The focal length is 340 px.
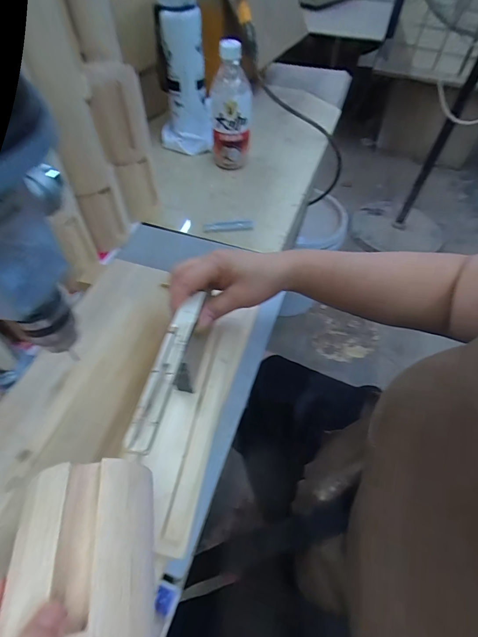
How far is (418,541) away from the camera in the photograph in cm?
16.5

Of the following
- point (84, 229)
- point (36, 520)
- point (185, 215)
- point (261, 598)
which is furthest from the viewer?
point (185, 215)

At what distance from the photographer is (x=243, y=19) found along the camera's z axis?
611 mm

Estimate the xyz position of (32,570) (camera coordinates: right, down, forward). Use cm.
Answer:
(-10.7, 13.0, 17.5)

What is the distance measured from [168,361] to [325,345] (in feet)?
3.41

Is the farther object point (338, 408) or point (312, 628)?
point (338, 408)

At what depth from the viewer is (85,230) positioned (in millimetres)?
441

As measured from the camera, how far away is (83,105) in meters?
0.38

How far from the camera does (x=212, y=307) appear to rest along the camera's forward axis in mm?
317

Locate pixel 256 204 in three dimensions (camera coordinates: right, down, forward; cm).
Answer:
(3.0, -19.7, 58.3)

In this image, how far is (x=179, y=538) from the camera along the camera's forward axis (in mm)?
264

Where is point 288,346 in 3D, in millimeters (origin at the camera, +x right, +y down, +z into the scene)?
(189, 107, 1283)

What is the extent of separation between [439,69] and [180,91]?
5.263 ft

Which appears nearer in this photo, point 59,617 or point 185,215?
point 59,617

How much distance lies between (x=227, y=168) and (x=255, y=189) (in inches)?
3.06

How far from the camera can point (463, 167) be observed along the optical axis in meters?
1.93

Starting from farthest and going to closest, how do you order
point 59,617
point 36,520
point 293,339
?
point 293,339
point 36,520
point 59,617

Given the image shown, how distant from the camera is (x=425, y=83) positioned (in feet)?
5.42

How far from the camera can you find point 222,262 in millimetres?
306

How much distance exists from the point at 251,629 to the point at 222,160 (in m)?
0.66

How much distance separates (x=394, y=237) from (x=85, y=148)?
57.09 inches

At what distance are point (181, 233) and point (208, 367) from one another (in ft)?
0.91

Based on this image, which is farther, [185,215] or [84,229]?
[185,215]
